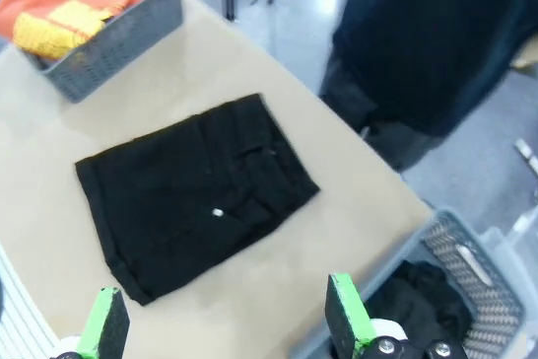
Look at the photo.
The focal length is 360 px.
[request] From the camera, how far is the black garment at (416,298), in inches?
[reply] 15.9
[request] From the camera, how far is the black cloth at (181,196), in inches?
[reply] 20.4
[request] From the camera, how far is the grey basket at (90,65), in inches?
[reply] 21.5
